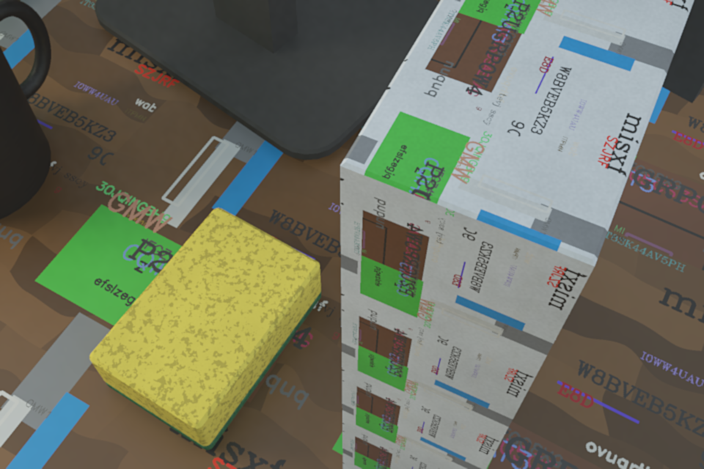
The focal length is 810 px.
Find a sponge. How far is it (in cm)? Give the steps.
Position in the image: (210, 327)
Opposite edges: (145, 410), (270, 236)
Size in the image = √((270 - 145)² + (410 - 236)²) = 214 px
True size ≈ 11.2 cm
Depth = focal length × true size / size in the image = 810 × 11.2 / 214 = 42.4 cm
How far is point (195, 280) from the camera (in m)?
0.431
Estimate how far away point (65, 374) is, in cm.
44.2
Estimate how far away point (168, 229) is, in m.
0.492
